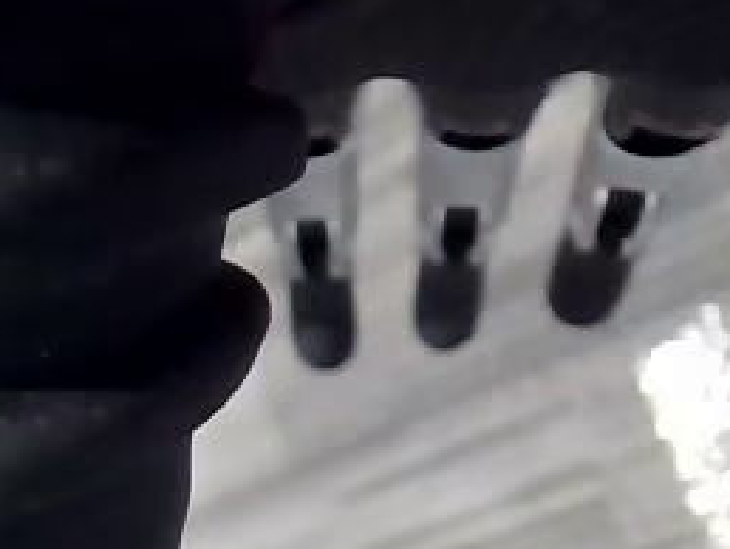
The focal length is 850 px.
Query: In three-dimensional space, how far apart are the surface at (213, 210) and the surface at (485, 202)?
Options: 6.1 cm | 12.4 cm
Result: 12.4 cm
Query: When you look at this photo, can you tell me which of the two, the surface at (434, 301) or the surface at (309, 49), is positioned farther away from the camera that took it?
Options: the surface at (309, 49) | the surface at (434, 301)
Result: the surface at (434, 301)
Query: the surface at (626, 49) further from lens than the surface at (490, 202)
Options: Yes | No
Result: No
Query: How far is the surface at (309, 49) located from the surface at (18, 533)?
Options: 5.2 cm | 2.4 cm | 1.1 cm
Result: 5.2 cm
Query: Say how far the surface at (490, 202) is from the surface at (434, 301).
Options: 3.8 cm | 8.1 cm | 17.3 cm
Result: 3.8 cm
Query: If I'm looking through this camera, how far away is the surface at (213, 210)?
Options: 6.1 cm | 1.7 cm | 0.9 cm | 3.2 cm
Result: 6.1 cm
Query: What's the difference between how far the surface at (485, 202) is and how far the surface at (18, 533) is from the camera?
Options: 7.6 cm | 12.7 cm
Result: 12.7 cm
